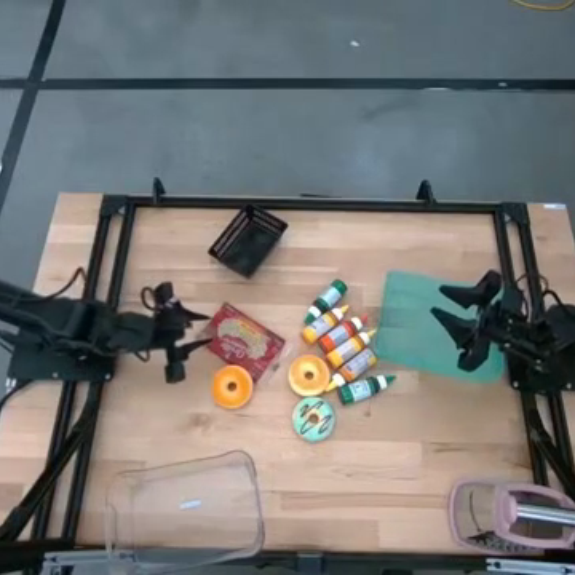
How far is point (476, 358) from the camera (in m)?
0.788
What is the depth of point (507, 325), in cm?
78.2
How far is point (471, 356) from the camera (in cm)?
79.0
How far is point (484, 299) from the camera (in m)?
0.871
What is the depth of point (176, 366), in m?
0.901
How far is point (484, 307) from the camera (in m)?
0.863
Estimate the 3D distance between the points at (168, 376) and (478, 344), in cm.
53.3
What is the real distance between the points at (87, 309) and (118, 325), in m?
0.084
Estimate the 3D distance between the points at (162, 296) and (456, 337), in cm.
52.1
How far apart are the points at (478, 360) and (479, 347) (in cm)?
2.0
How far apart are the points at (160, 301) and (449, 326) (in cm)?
51.3
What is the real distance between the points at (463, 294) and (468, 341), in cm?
9.3
